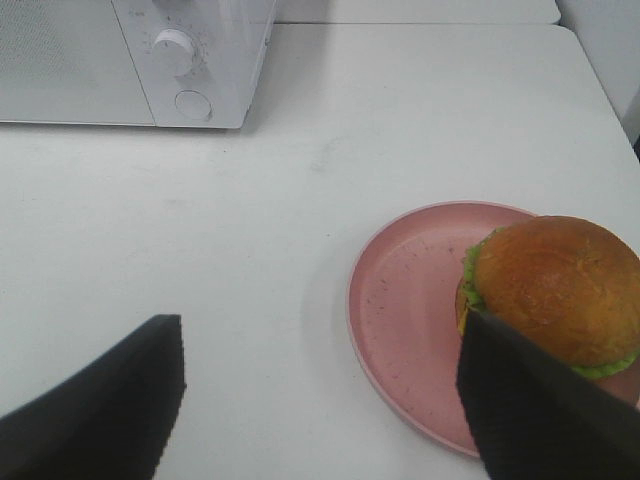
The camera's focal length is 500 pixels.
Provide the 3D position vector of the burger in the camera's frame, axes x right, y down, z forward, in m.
(0.140, 0.033, 0.295)
